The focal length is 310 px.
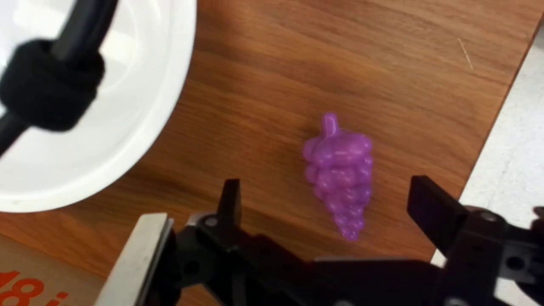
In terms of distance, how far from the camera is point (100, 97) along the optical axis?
0.751 feet

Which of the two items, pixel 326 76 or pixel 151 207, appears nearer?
pixel 326 76

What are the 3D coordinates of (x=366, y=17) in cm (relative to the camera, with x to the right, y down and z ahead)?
(6.0, -8.9, 20.2)

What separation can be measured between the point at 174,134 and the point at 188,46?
0.311ft

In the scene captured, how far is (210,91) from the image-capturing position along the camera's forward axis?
22.3 cm

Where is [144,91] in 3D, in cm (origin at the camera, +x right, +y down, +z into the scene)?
(-9.1, -4.4, 21.8)

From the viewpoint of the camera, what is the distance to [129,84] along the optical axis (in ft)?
0.736

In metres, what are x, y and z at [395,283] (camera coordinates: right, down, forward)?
(0.033, 0.035, 0.085)

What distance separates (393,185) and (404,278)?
13.6 cm

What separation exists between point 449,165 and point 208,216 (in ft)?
0.556

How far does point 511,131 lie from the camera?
838 mm

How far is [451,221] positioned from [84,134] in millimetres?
232

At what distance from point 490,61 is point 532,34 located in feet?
0.090

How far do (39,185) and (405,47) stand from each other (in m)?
0.239

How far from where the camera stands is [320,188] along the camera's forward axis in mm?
192

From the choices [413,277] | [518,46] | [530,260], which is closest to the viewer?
[413,277]

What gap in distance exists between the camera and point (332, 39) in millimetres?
207

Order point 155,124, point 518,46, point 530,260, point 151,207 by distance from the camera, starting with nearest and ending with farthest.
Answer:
point 530,260
point 155,124
point 518,46
point 151,207

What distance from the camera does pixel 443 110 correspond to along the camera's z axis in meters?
0.204

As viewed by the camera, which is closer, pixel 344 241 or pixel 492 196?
pixel 344 241

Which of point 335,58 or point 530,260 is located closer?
point 530,260

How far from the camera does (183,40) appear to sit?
15.0 centimetres

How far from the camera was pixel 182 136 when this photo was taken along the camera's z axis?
0.755ft
